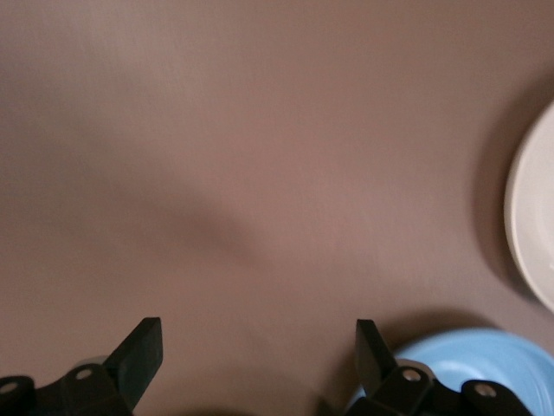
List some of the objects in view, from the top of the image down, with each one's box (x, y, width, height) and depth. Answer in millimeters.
1. white plate: [505, 103, 49, 209]; 251 mm
2. blue bowl: [396, 328, 158, 88]; 259 mm

